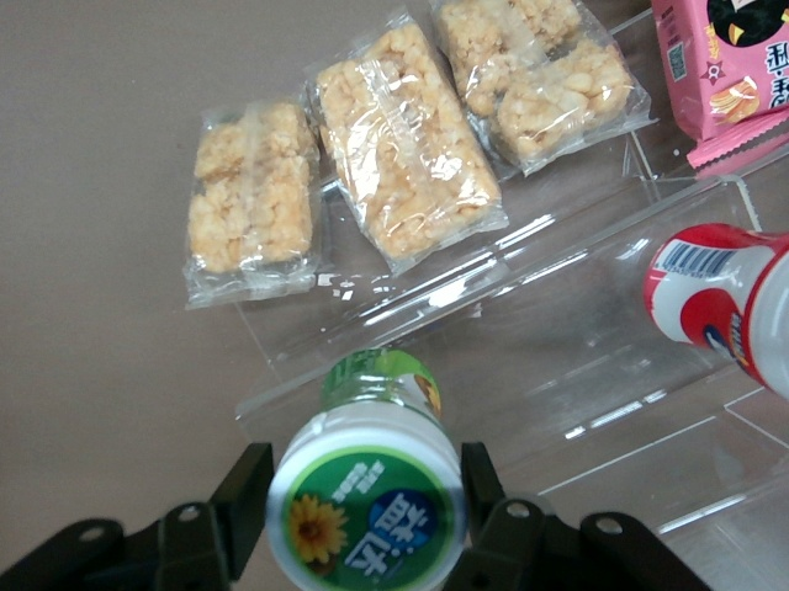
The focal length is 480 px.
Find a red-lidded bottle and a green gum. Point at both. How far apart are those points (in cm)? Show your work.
Red-lidded bottle: pixel (718, 299), depth ≈ 15.1 cm
Green gum: pixel (367, 500), depth ≈ 12.4 cm
Gap in the image plane ≈ 12.2 cm
Depth gap = 15.1 − 12.4 = 2.7 cm
Straight-line distance = √(gap in the image plane² + depth gap²) = √(12.2² + 2.7²) = 12.5 cm
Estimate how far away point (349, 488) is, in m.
0.12
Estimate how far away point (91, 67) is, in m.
0.27
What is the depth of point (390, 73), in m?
0.23
